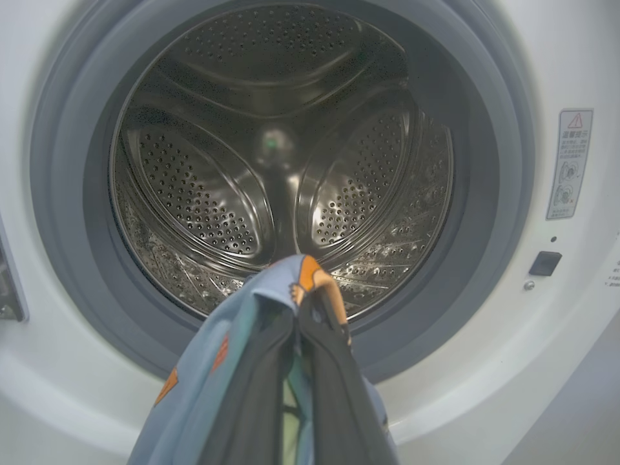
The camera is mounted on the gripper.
| nearer to lens (the spot at pixel (49, 253) / the spot at pixel (481, 317)) | The spot at pixel (49, 253) |
| viewer distance to the spot at pixel (450, 289) | 28cm |
| closer: the spot at pixel (539, 237) or the spot at pixel (448, 431) | The spot at pixel (539, 237) |
